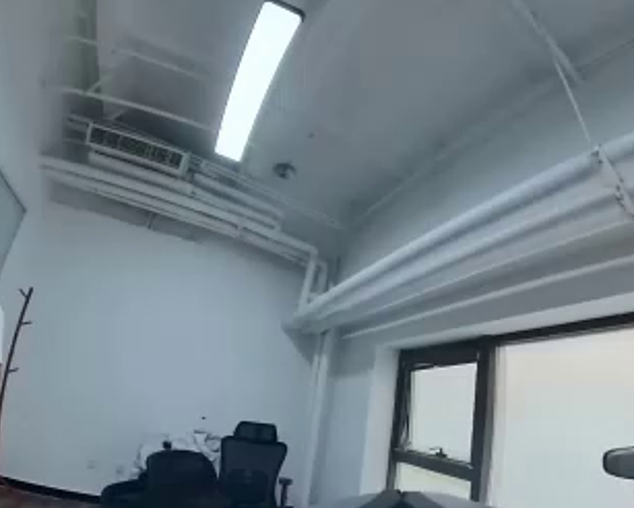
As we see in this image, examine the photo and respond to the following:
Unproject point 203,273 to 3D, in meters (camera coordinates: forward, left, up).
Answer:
(3.215, 1.141, -0.166)

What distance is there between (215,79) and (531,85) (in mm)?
2266

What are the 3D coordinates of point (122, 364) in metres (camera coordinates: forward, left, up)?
(2.555, 1.753, -0.859)

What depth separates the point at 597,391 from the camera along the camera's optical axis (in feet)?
3.318

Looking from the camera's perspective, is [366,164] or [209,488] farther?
[366,164]

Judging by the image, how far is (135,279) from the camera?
9.566ft

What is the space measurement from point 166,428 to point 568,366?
123.15 inches

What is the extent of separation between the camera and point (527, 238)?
1.117 meters

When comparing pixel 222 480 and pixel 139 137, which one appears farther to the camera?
pixel 139 137

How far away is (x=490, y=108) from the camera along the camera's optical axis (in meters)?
2.036

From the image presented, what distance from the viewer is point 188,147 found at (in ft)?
10.540

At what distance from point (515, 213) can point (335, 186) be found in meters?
2.301

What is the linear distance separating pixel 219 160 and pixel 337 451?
2955 mm

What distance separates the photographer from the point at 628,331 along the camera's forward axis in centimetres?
99.7

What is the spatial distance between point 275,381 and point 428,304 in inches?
72.47

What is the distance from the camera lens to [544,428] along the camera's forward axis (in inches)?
46.53

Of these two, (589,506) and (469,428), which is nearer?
(589,506)

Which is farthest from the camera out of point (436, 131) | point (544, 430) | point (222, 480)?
point (436, 131)

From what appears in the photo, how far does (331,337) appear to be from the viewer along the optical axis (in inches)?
117.92

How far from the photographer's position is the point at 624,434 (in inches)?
31.21

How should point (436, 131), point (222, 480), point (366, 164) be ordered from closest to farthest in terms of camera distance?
1. point (222, 480)
2. point (436, 131)
3. point (366, 164)

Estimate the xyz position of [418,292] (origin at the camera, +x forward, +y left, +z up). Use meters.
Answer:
(1.808, -0.602, -0.215)

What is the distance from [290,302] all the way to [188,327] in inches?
42.61
